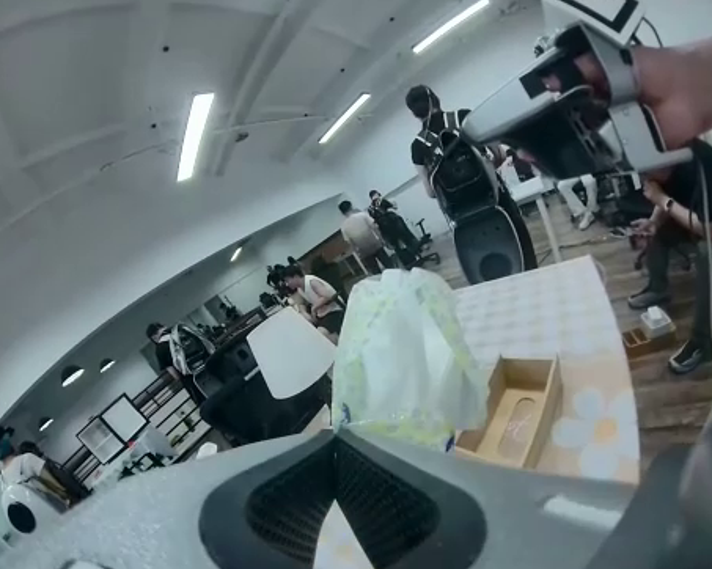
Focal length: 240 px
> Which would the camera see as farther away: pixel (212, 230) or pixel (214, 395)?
Pixel (212, 230) is more distant.
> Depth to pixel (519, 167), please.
Around 354cm.
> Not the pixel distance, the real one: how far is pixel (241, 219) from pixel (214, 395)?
About 379cm.
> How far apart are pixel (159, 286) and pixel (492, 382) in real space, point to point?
My estimate is 380cm.
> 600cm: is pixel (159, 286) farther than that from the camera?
No
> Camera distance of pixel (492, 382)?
39cm or so.
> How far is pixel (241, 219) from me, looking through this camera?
I'd say 381cm.
